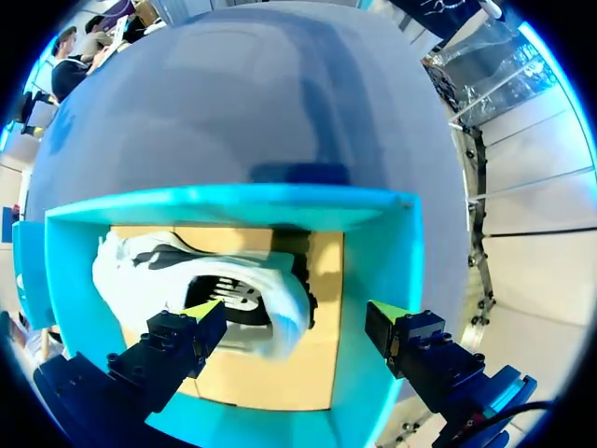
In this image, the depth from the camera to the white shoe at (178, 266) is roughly 5 in.
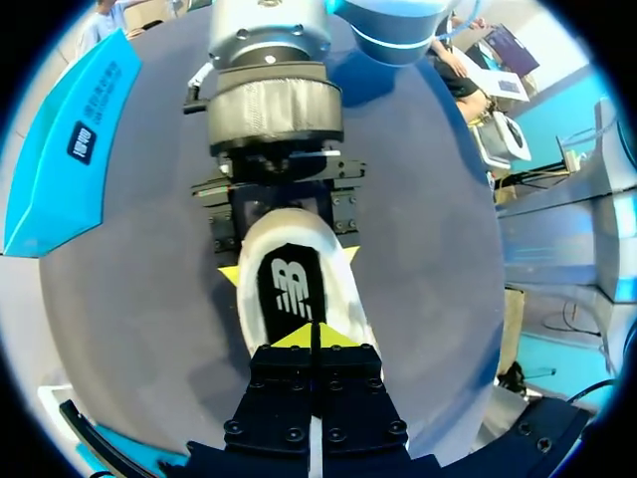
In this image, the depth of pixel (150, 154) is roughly 8 in.
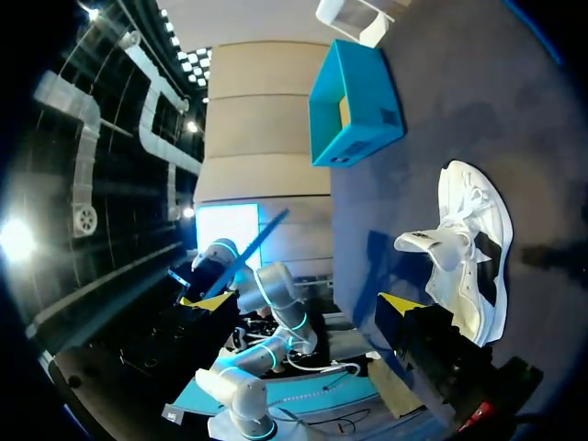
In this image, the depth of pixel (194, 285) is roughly 10 in.
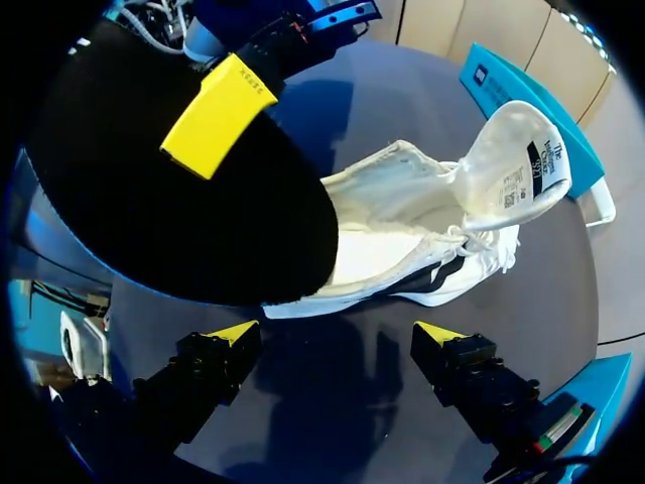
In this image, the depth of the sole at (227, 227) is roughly 2 in.
